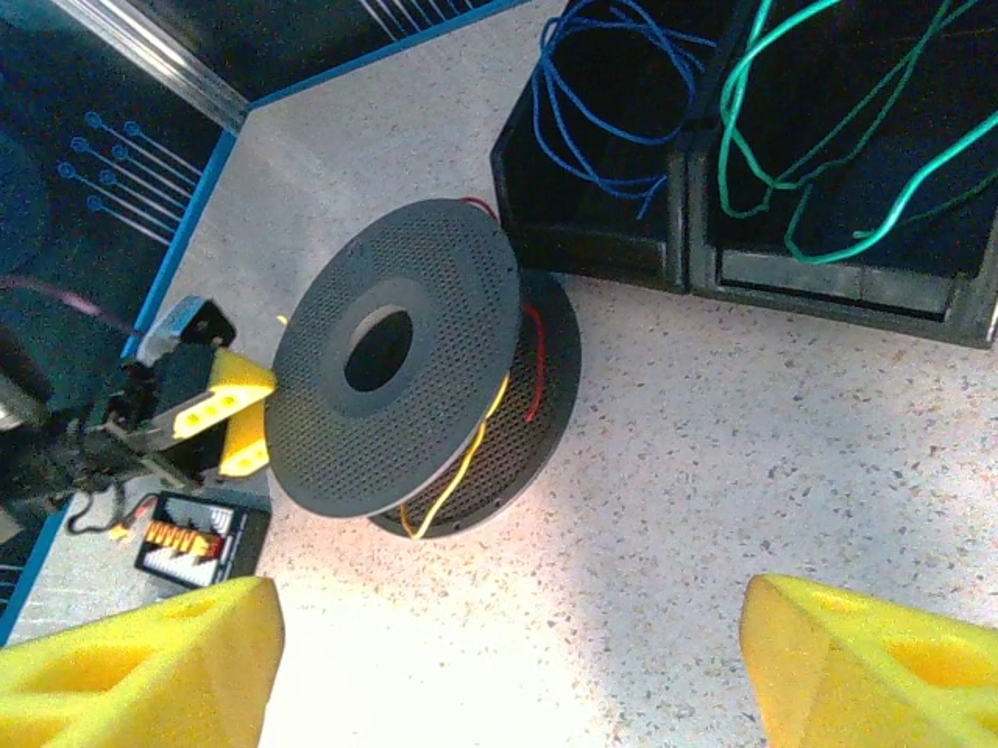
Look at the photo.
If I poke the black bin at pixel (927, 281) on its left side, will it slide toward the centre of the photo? no
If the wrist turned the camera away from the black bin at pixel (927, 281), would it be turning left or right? left
